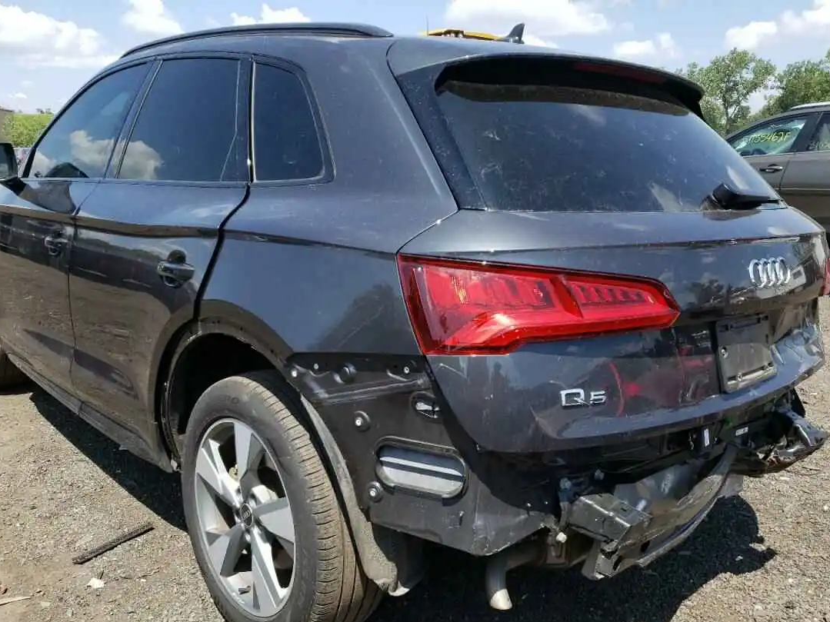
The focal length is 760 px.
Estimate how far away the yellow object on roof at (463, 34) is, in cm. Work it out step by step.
Edges: (425, 32), (524, 32)
Actual span ≈ 36.2 cm
Span in pixels = 524 - 425 = 99 px
Distance = focal length * actual span / span in pixels = 760 * 36.2 / 99 = 277.9 cm
